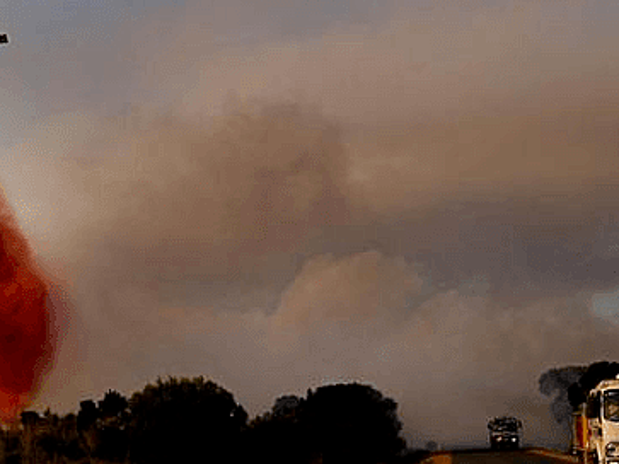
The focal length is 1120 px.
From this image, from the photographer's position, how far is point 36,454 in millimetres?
41997

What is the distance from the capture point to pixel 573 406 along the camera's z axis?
32.3 meters

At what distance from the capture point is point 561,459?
5280cm

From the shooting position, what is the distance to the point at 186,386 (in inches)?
2304

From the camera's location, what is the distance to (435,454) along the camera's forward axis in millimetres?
78403

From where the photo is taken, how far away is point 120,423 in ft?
170

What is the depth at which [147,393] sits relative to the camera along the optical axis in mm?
57554

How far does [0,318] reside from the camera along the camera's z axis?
43454mm
